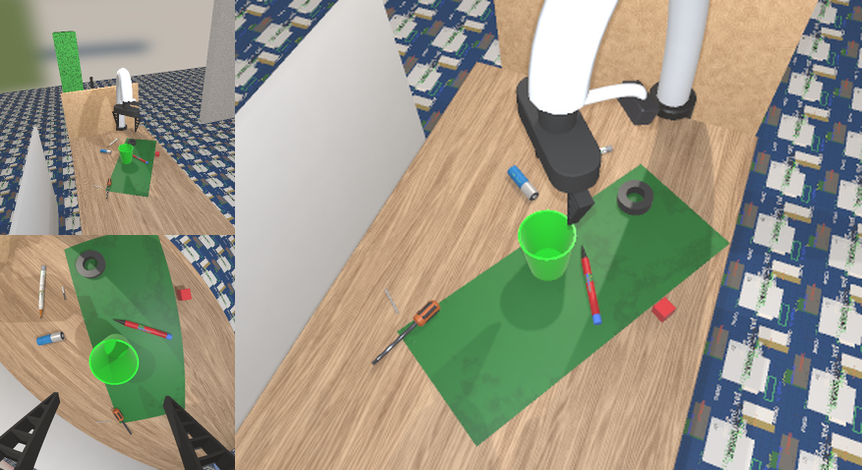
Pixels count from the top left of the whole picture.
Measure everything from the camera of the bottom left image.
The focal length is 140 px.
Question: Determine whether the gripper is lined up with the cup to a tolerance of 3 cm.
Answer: nope

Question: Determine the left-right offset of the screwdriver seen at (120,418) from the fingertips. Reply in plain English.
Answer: Compared with the fingertips, the screwdriver seen at (120,418) sits off to the side by 1.8 cm right.

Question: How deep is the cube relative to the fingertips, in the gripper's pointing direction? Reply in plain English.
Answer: The approach depth from the fingertips to the cube is about 17.9 cm.

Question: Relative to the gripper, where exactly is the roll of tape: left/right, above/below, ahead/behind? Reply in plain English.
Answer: For the tool tip to get to the roll of tape, move it 5.7 cm left, 18.4 cm up and 19.6 cm forward.

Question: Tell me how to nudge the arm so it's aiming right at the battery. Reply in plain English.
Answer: Aligning the claw with the battery in the gripper's frame takes 14.7 cm left and 1.1 cm up.

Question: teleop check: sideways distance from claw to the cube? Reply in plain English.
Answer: The lateral offset of the cube from the gripper fingertips is 14.8 cm right.

